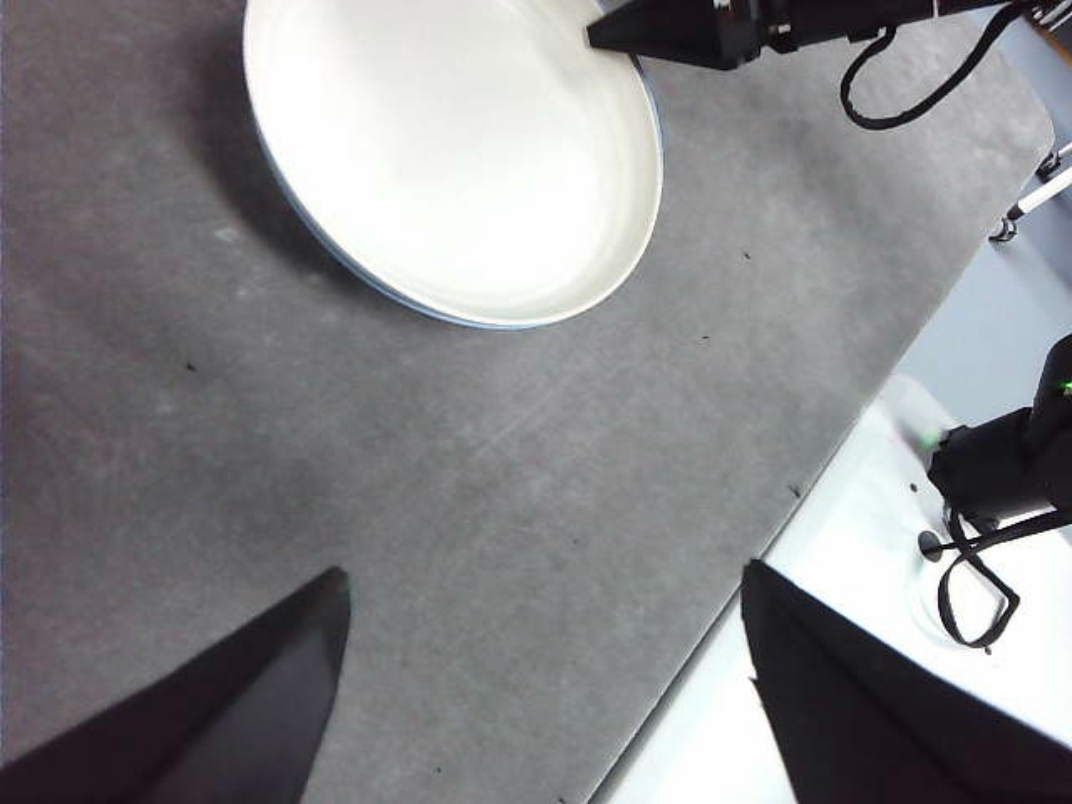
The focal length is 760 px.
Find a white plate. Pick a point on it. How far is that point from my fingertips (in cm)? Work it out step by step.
Where the fingertips would meet: pixel (554, 585), depth ~ 12.3 cm
White plate: pixel (471, 154), depth ~ 40.6 cm
Forward = object depth - fingertip depth = 40.6 - 12.3 = 28.3 cm
Right of the fingertips ~ -4.2 cm
Down from the fingertips ~ -16.2 cm
Straight-line distance = sqrt(forward**2 + right**2 + down**2) = sqrt(28.3**2 + (-4.2)**2 + (-16.2)**2) = 32.9 cm
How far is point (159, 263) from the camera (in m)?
0.335
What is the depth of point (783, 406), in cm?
47.6
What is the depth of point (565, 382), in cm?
40.8
